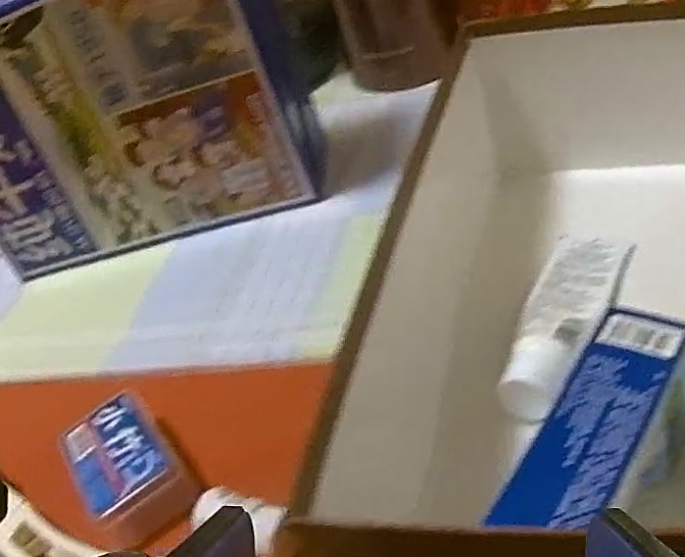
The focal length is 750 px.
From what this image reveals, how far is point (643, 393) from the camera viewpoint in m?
0.269

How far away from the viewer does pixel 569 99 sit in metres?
0.457

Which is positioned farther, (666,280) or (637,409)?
(666,280)

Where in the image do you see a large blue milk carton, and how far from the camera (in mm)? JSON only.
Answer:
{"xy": [117, 94], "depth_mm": 504}

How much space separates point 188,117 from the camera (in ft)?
1.693

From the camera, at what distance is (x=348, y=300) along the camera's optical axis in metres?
0.471

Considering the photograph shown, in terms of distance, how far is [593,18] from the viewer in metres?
0.418

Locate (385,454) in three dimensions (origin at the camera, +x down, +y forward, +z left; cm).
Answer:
(6.7, 28.5, -1.6)

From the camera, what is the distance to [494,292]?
426 millimetres

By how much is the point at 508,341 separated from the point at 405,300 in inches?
4.18

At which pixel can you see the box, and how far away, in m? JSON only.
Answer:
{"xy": [383, 339], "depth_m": 0.288}

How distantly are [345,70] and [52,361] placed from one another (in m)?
0.392

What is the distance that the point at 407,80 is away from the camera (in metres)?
0.655

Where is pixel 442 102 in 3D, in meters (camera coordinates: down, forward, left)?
(-0.092, 0.391, -0.051)

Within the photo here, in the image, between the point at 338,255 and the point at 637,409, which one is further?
the point at 338,255

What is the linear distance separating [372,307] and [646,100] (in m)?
0.266

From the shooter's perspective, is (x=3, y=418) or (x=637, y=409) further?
(x=3, y=418)

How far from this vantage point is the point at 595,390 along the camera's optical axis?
0.277 meters

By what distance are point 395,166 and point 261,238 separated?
112 mm

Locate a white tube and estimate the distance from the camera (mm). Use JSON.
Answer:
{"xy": [567, 308], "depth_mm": 383}
